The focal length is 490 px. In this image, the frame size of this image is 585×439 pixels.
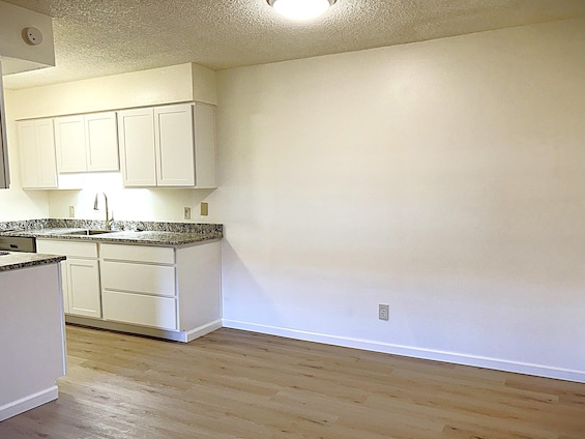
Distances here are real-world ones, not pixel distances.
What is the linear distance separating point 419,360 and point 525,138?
1.73 m

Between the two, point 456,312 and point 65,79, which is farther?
point 65,79

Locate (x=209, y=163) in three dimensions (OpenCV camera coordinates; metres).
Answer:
(-0.74, -0.50, 4.32)

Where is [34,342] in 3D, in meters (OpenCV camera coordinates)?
(-1.53, 0.73, 2.85)

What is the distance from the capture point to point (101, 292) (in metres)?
4.37

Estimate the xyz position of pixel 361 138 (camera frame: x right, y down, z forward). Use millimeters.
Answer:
(533, -625, 3771)

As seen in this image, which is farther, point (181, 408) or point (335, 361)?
point (335, 361)

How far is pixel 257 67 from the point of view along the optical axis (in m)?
4.16

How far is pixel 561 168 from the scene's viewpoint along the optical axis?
3.16m

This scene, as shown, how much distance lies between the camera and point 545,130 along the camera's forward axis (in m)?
3.18

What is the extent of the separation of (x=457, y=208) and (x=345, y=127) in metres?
1.05

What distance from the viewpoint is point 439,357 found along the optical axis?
360 centimetres

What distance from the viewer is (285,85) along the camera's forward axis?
406 centimetres

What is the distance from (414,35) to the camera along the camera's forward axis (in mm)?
3394

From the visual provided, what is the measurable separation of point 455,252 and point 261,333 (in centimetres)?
182

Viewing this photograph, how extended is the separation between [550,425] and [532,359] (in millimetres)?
729

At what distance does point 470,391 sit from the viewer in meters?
3.06

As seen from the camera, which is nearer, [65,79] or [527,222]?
[527,222]

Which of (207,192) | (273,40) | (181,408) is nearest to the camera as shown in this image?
(181,408)

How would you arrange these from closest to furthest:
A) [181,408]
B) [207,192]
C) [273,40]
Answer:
[181,408], [273,40], [207,192]

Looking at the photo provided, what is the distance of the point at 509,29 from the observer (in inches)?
128

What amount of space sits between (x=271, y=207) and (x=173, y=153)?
977 mm

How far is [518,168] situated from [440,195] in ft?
1.73
